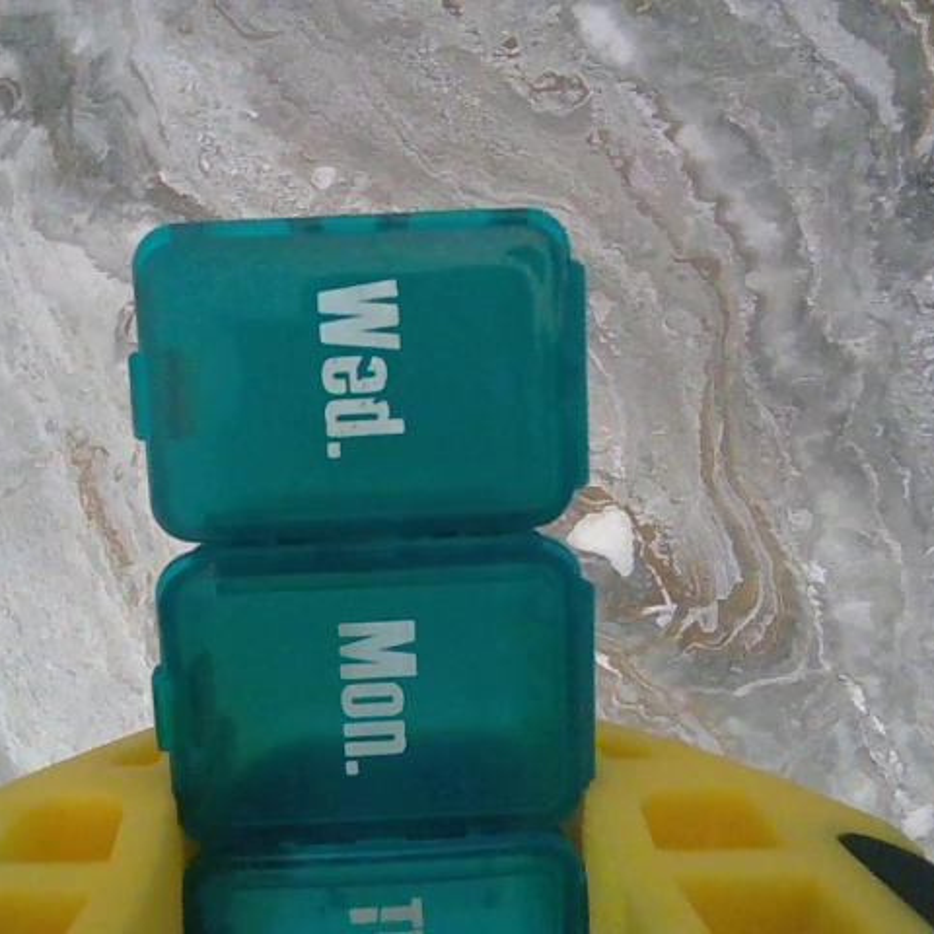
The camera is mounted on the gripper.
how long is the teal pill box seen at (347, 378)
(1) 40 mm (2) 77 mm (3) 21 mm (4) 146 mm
(1) 40 mm
